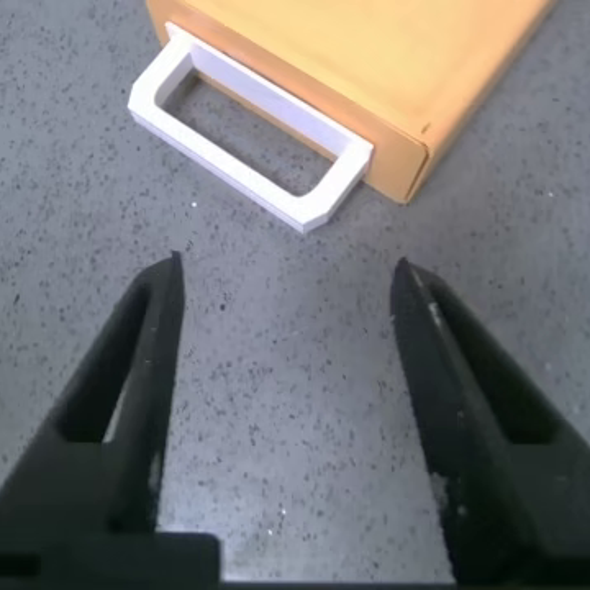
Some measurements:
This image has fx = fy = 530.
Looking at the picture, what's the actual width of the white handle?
60 millimeters, roughly.

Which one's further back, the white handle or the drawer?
The white handle is the farther one.

